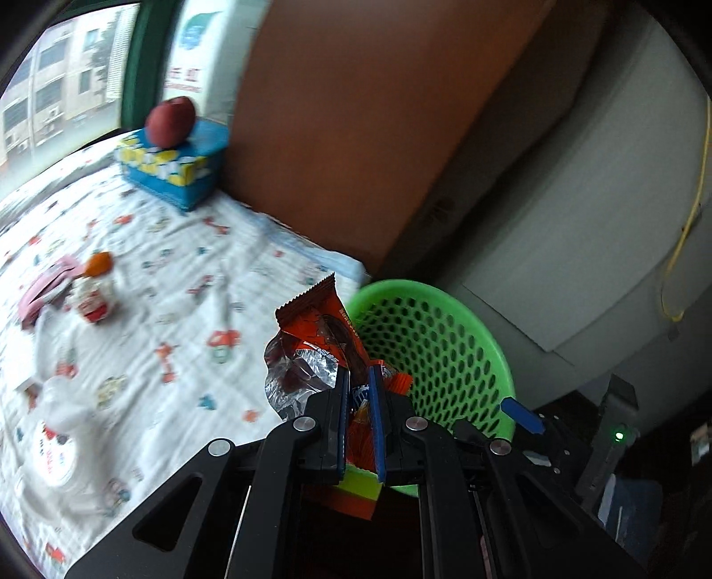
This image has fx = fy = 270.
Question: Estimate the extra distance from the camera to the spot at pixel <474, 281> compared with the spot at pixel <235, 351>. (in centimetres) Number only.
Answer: 34.3

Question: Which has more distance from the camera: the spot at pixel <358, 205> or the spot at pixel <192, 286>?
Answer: spot at pixel <358, 205>

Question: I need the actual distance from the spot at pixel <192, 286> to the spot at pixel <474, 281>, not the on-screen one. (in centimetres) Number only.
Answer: 58.3

